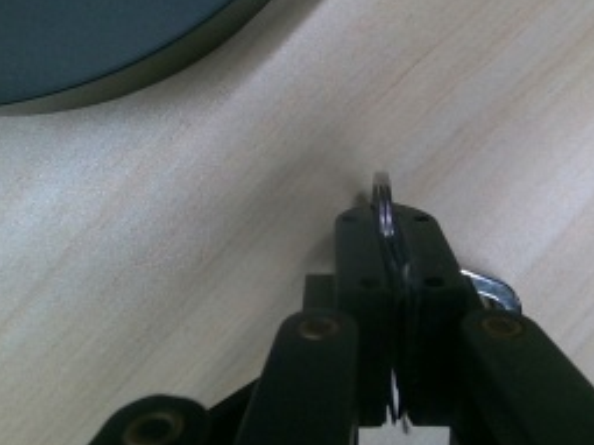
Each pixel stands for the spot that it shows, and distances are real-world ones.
[request] How far apart, point to point, are the spot at pixel [201, 31] and the spot at pixel [234, 115]? Reply in plain English.
[reply] It's about 28 mm.
[request] Depth estimate for the spot at pixel [164, 343], please. Reply in plain English.
[reply] It's roughly 118 mm from the lens.
[request] The spot at pixel [273, 171] — depth? Reply in plain English.
[reply] I'd say 114 mm.
